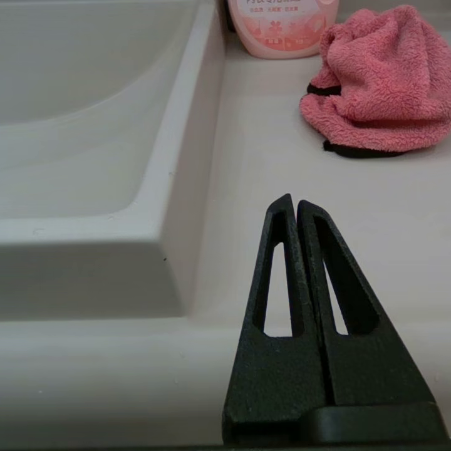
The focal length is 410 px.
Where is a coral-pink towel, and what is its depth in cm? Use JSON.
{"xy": [389, 91], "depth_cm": 27.9}
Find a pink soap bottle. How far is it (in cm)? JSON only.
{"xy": [280, 25], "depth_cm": 39.6}
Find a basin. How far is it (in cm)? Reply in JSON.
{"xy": [60, 89], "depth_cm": 40.9}
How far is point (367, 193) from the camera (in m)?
0.274
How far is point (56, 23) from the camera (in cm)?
38.2
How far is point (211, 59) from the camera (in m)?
0.343
